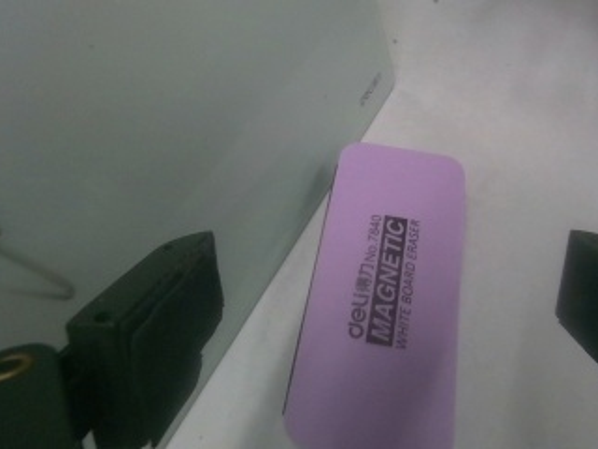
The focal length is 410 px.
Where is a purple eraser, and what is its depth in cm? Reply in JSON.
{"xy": [370, 401], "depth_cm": 12.2}
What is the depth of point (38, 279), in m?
0.091
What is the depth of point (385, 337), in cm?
13.0
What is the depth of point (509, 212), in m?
0.185
